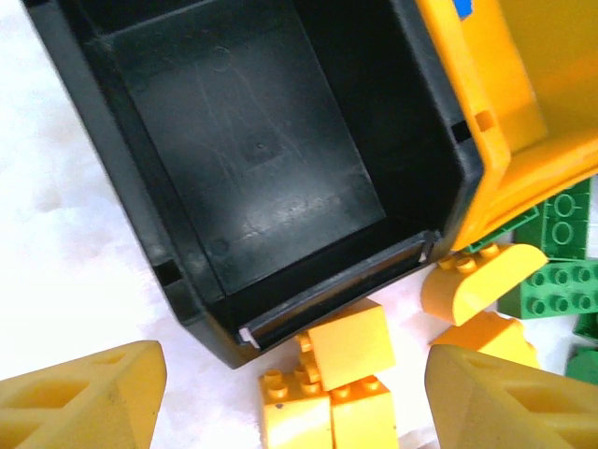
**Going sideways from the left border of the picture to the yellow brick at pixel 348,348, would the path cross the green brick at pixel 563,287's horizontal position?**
no

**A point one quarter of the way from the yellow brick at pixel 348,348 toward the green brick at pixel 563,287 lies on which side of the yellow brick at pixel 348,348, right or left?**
right

